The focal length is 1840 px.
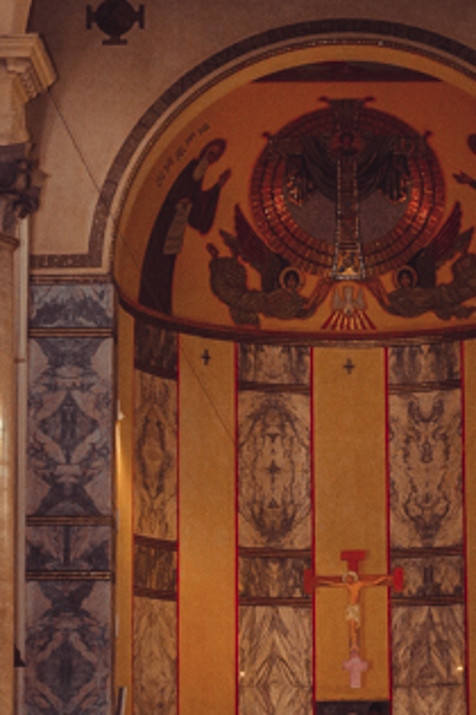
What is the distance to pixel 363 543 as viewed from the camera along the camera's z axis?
74.0 ft

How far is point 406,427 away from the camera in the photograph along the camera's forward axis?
2274cm

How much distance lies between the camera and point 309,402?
75.3ft

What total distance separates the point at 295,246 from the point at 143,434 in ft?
10.9

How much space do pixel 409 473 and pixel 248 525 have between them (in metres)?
2.09

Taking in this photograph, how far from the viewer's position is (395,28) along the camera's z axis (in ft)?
63.8

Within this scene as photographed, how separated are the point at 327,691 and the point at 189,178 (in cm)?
632

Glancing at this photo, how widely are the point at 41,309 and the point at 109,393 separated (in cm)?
113

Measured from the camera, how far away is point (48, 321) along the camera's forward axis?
19.3 meters

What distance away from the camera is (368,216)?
2278 cm

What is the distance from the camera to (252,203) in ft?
74.3

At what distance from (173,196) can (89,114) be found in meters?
2.34

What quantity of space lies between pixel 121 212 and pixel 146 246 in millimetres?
1884

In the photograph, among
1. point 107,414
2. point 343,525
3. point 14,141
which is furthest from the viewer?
point 343,525

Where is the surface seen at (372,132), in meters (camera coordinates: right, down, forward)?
(1.65, -2.74, 22.50)

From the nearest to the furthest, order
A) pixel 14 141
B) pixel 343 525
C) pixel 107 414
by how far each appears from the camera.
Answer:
pixel 14 141
pixel 107 414
pixel 343 525

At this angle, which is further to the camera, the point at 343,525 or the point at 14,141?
the point at 343,525

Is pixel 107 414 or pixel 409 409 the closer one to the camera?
pixel 107 414

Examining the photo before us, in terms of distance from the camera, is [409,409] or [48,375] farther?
[409,409]

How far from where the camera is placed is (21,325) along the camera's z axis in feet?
63.1

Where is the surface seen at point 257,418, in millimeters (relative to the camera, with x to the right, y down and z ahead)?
(240, 760, 22793)

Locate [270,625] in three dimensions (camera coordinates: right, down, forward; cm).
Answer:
(40, 324, 2217)

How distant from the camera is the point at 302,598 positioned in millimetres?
22348
